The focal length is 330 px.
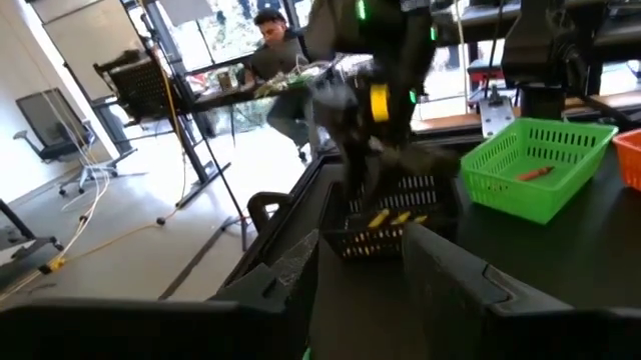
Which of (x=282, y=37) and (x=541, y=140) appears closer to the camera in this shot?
(x=541, y=140)

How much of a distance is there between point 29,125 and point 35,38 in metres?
0.87

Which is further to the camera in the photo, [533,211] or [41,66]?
[41,66]

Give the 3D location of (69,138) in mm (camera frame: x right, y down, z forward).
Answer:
(-2720, -479, 3435)

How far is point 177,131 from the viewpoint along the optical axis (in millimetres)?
2436

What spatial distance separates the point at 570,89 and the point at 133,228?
2741 millimetres

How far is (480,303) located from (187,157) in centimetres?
297.8

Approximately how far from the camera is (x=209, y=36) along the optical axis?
10.223ft

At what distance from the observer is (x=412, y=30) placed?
0.27 m

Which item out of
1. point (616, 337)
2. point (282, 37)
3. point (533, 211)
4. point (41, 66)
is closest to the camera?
point (616, 337)

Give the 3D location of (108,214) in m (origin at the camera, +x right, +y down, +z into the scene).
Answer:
(-1.880, 0.275, 2.812)

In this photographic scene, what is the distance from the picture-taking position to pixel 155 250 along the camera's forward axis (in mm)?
2142

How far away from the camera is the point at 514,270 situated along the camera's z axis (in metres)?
0.31

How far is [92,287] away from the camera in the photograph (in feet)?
6.48

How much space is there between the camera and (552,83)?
0.43m

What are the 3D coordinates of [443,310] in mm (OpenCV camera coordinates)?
(28, 29, 74)

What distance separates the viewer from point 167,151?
3426 millimetres

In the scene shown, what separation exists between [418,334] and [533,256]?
14.1 centimetres

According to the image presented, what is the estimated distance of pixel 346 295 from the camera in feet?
1.10

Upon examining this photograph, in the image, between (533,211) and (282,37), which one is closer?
(533,211)

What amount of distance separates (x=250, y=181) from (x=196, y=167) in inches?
22.80

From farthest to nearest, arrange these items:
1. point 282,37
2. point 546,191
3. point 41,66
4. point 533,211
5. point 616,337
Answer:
point 41,66 > point 282,37 > point 533,211 > point 546,191 > point 616,337

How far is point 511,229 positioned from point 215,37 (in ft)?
11.03
